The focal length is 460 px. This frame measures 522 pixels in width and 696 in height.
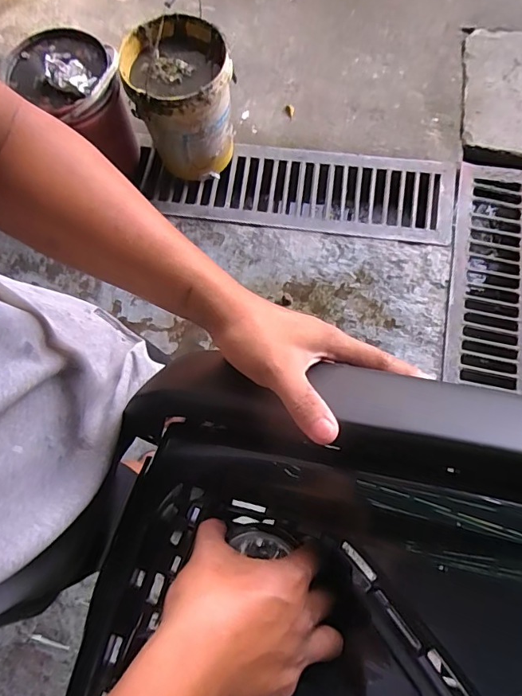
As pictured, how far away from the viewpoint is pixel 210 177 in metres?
1.619

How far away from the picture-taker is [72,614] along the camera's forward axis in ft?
4.123

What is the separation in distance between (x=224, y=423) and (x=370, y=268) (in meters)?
1.187

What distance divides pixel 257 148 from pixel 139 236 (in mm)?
1454

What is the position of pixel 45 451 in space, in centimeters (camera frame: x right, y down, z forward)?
(-17.5, 8.4, 37.4)

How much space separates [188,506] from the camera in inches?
18.31

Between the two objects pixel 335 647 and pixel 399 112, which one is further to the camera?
pixel 399 112

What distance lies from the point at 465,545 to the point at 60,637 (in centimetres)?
133.3

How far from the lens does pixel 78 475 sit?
16.26 inches

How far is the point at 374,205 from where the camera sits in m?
1.625

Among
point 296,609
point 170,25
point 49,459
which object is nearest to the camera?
point 296,609

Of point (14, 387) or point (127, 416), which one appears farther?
point (127, 416)

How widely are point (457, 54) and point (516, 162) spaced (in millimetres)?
507

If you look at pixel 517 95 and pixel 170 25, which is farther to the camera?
pixel 517 95

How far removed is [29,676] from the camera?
1.217m

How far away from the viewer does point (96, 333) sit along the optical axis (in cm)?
57.6

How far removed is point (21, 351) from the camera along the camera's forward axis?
34.2 cm

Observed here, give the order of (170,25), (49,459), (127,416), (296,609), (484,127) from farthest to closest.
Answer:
(484,127), (170,25), (127,416), (49,459), (296,609)

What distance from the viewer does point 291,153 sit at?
5.296ft

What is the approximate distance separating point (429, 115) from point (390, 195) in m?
0.349

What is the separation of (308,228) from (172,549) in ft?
4.032

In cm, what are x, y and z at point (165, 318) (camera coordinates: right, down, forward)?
(-30.9, -9.7, 147.9)

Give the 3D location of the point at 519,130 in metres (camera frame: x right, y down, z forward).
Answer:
(0.904, -0.764, 1.597)
